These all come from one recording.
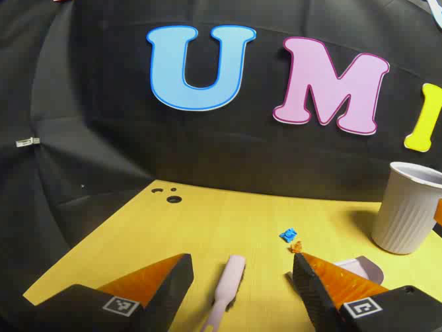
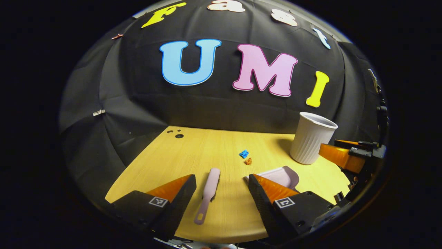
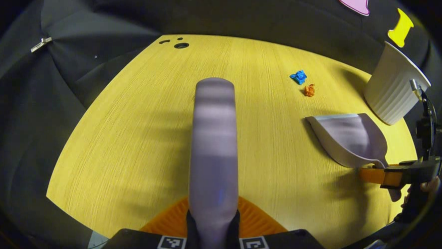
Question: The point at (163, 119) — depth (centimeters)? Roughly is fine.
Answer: 28 cm

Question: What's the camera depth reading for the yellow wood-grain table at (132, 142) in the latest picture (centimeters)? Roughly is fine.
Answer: 25 cm

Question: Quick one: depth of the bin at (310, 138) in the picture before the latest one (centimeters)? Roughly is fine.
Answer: 34 cm

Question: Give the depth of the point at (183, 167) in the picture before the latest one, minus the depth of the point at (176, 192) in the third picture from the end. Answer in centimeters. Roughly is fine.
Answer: -33 cm

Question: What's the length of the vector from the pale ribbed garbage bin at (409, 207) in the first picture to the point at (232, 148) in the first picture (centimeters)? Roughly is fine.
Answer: 53 cm

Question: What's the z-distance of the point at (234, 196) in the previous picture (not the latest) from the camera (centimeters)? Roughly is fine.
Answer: 28 cm

